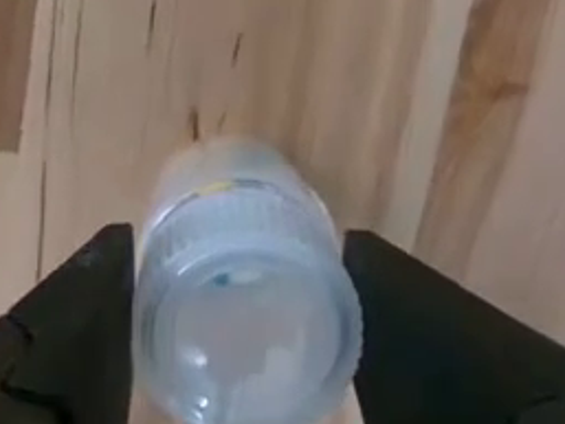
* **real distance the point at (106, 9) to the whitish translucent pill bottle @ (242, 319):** 8.1 cm
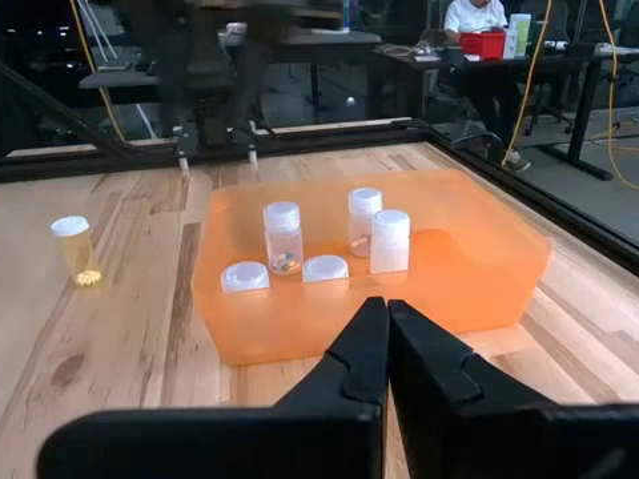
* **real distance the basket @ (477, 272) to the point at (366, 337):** 23.4 cm
